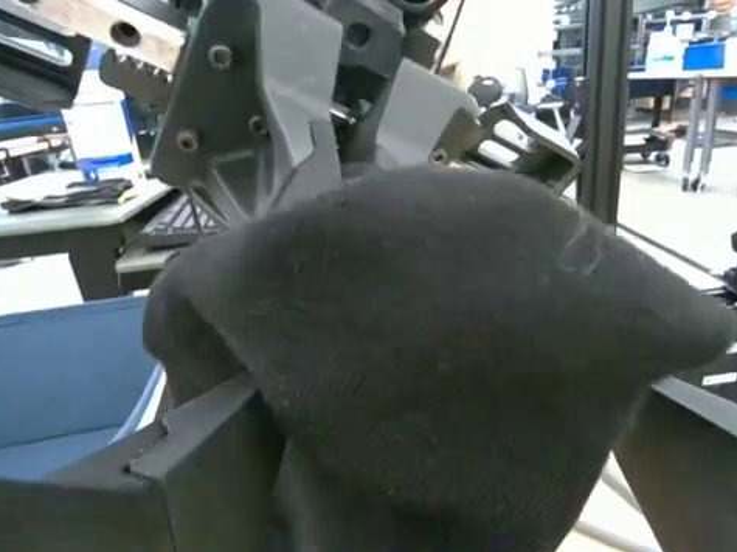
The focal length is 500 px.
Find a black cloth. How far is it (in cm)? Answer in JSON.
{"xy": [455, 331], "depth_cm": 7.2}
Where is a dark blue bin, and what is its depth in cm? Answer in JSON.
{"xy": [706, 53], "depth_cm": 388.8}
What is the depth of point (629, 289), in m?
0.071
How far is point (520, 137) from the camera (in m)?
0.176
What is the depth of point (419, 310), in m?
0.073
